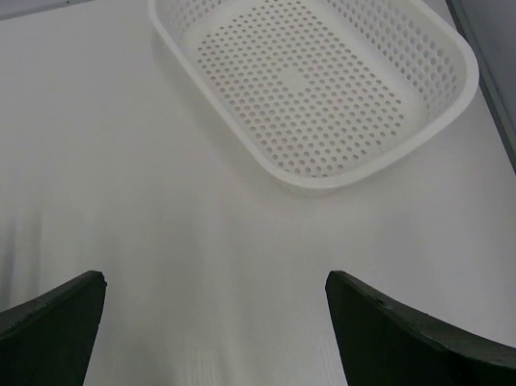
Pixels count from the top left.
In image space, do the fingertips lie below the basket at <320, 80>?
Yep.
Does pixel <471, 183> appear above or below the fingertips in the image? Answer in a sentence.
In the image, pixel <471, 183> is above the fingertips.
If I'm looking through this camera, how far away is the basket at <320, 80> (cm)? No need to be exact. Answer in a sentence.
It's roughly 47 cm from the lens.
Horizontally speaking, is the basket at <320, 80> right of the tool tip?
Yep
